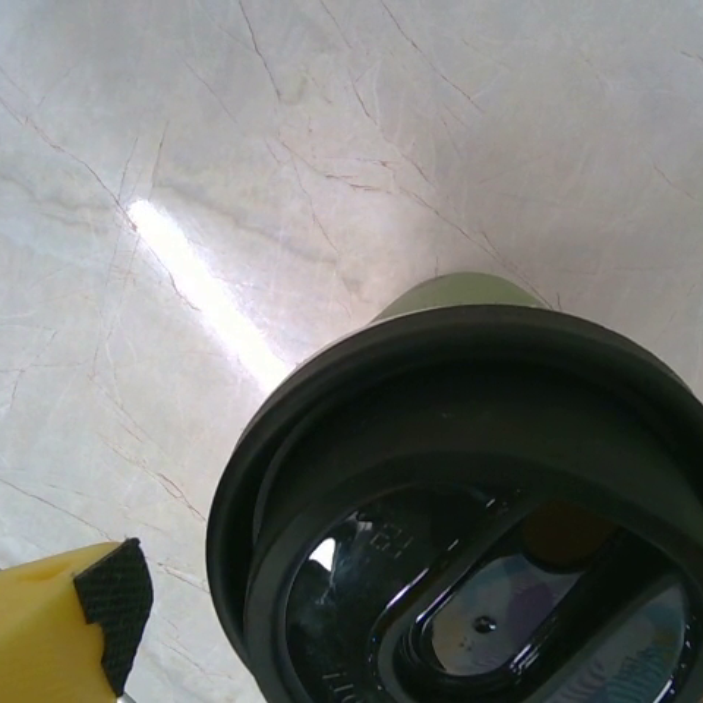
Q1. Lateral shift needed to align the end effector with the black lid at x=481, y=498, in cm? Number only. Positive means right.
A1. 0.7

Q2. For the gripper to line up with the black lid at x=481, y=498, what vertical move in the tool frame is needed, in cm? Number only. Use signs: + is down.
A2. -1.6

